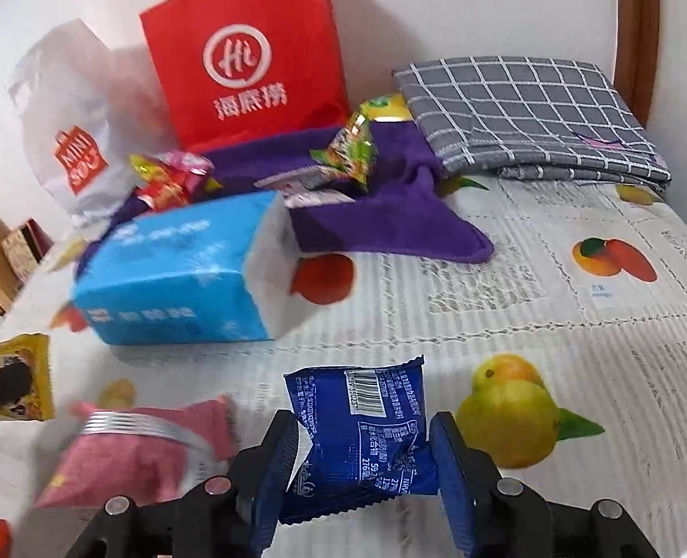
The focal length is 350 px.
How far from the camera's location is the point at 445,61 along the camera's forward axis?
1.327 ft

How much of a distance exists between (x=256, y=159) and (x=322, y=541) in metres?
0.42

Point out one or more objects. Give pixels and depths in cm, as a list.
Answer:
- blue snack packet (363, 433): 9.9 cm

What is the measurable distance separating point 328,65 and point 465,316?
13.16 inches

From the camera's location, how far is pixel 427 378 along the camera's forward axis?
16.9 cm

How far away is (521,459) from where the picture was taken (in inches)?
4.94

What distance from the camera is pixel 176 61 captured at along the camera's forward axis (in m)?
0.34

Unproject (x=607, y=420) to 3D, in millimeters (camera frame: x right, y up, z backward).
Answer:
(132, -65, -127)

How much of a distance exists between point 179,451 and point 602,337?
22.8 centimetres

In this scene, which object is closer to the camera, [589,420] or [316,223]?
[589,420]

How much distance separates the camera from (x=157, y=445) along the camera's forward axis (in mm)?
108

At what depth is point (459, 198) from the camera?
0.29 metres

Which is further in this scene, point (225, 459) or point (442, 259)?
point (442, 259)

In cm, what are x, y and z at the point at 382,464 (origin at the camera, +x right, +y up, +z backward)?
(1.1, -5.4, -9.2)

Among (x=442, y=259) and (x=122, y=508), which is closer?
(x=122, y=508)

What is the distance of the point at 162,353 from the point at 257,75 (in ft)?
1.09

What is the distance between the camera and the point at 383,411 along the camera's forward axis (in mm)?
107

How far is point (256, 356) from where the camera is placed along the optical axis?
0.651 feet
